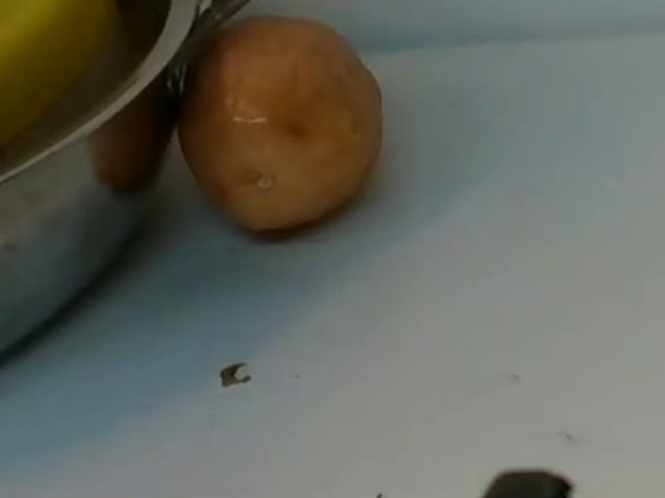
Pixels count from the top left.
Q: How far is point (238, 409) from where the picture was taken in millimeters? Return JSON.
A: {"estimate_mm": 437}
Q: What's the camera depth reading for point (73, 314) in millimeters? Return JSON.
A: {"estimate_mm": 499}
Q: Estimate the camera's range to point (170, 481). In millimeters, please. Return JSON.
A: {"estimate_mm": 417}
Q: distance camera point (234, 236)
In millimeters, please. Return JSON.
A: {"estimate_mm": 522}
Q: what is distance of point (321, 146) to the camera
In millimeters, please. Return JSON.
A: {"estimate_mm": 491}
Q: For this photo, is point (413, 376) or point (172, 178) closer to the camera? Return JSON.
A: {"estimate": "point (413, 376)"}
